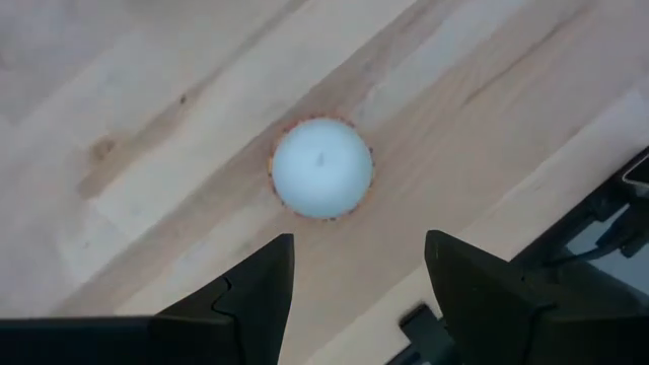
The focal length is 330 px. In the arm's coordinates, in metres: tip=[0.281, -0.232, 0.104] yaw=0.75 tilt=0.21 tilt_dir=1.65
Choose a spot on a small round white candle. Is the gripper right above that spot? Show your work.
Small round white candle: pixel (320, 173)
Going straight down, the gripper lands at: (326, 194)
Gap right in the image ~ -0.003 m
Gap up in the image ~ 0.012 m
Image right, in the arm's axes = (cos(yaw), sin(yaw)) = (cos(0.75), sin(0.75)) = (0.732, 0.682)
Image up, in the arm's axes = (-sin(yaw), cos(yaw)) = (-0.682, 0.732)
Move = gap right * image right + gap up * image up = -0.003 * (0.732, 0.682) + 0.012 * (-0.682, 0.732) = (-0.010, 0.007) m
New position = tip + move = (0.281, -0.232) + (-0.010, 0.007) = (0.271, -0.225) m
Distance to move = sqrt((-0.010)**2 + 0.007**2) = 0.012 m
Lined up (within 0.02 m)? 0.012 < 0.02, so yes
